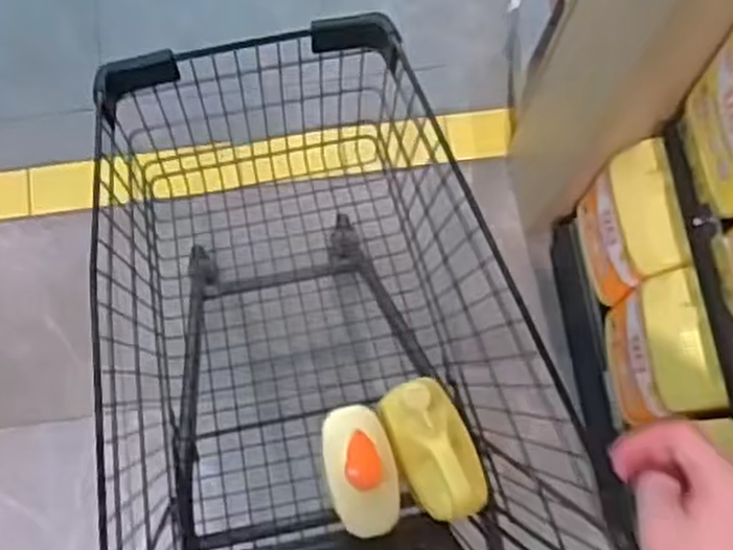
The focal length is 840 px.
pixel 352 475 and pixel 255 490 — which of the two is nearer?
pixel 352 475

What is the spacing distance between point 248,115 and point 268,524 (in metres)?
0.496

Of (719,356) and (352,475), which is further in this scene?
(719,356)

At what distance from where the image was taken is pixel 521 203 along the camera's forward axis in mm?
1552

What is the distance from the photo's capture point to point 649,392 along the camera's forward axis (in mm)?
1189

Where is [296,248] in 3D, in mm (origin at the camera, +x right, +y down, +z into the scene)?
(-93, -33, 1090)

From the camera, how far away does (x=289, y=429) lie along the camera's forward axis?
3.378 ft

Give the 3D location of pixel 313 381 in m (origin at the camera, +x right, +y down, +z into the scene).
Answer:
(-0.069, 0.135, 1.052)

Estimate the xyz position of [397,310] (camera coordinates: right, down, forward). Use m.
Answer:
(0.038, 0.047, 1.086)

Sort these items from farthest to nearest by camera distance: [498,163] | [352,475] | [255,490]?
1. [498,163]
2. [255,490]
3. [352,475]

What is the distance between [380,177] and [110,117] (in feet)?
1.227

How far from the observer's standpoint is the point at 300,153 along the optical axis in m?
1.091

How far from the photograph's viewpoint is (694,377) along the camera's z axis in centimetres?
111.4

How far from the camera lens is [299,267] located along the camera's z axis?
1.086m

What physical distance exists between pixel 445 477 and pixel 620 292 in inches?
24.01

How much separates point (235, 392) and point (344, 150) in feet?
1.122

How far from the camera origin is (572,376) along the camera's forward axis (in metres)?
1.465

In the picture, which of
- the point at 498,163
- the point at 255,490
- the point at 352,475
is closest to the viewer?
the point at 352,475

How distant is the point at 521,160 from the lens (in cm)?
153.6

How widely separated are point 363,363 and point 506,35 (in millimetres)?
797

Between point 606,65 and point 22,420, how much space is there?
108.6 centimetres

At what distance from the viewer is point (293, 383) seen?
1048 millimetres
